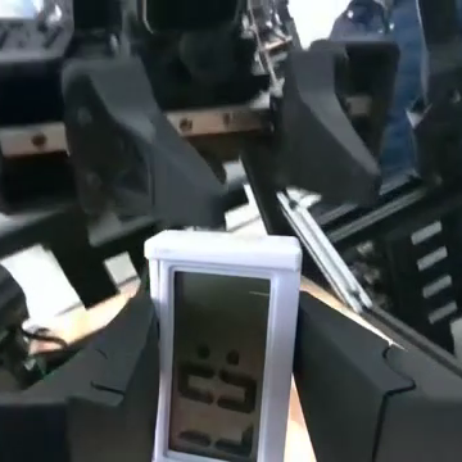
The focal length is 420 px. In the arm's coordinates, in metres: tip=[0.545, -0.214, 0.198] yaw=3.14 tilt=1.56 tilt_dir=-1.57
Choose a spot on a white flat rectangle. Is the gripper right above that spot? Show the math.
White flat rectangle: pixel (222, 353)
Going straight down, the gripper lands at: (229, 307)
Gap right in the picture ~ -0.003 m
Gap up in the picture ~ -0.015 m
Picture right, in the arm's axes = (cos(yaw), sin(yaw)) = (cos(3.14), sin(3.14)) = (-1.000, 0.002)
Picture up, in the arm's axes = (-sin(yaw), cos(yaw)) = (-0.002, -1.000)
Move = gap right * picture right + gap up * picture up = -0.003 * (-1.000, 0.002) + (-0.015) * (-0.002, -1.000) = (0.003, 0.015) m
Goal = tip + move = (0.545, -0.214) + (0.003, 0.015) = (0.548, -0.199) m
Length of the move = sqrt(0.003**2 + 0.015**2) = 0.015 m
Lined up (within 0.02 m)? 0.015 < 0.02, so yes
